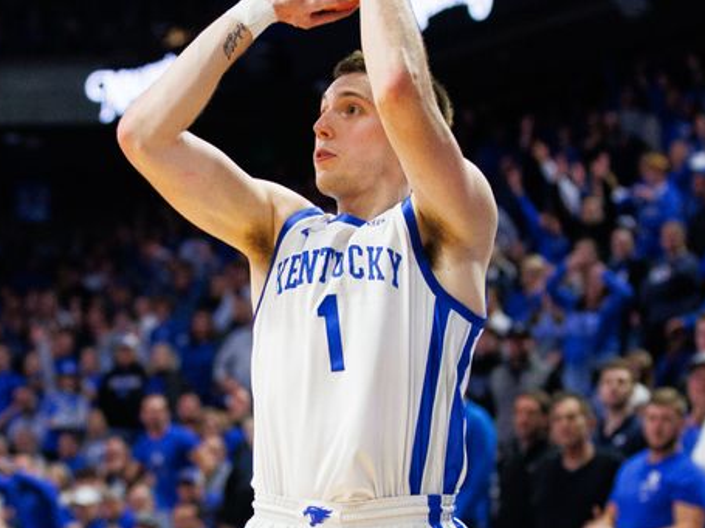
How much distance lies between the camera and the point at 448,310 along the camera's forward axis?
757 centimetres

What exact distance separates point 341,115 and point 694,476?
26.9 ft

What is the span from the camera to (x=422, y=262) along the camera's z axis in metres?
7.59

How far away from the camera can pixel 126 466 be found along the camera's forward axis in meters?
25.1

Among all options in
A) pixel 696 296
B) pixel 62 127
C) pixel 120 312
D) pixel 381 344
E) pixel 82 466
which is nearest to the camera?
pixel 381 344

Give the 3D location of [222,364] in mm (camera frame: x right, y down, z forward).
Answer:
(-1086, 841, 29412)

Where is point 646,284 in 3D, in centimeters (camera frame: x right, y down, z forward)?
(187, 13, 2244)

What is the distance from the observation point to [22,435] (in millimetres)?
27959

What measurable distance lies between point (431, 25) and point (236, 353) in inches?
267

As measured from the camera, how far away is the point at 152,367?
2929 cm

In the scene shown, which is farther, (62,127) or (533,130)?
(62,127)

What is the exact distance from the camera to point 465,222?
7.48m

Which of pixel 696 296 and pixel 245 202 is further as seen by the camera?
pixel 696 296

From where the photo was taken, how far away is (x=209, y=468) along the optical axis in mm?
24136

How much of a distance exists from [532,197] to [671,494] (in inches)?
592

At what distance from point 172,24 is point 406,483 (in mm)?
34593

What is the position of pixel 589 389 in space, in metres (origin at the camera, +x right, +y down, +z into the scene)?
(1.50, 0.79, 22.34)

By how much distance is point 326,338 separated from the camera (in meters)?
7.55

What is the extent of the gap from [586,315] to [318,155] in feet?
47.0

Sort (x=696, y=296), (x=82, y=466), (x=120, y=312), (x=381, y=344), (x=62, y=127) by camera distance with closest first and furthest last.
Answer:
(x=381, y=344) → (x=696, y=296) → (x=82, y=466) → (x=120, y=312) → (x=62, y=127)

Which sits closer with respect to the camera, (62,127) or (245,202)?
(245,202)

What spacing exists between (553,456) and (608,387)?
2.96 feet

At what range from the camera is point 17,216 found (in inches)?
1995
